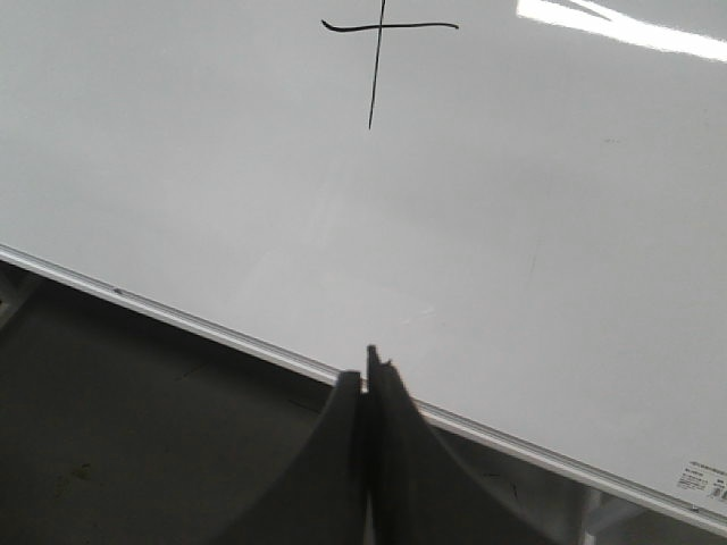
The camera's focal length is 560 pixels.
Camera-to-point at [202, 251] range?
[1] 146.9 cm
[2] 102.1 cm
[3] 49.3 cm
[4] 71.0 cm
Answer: 3
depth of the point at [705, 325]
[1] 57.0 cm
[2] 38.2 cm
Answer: 2
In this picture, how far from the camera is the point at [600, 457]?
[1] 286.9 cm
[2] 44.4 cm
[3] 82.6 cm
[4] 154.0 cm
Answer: 2
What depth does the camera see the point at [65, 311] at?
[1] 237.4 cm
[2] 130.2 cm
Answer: 2
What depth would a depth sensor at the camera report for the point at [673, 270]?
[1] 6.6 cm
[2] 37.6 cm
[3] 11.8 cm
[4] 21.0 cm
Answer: 2
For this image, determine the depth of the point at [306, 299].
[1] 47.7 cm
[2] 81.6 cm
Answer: 1
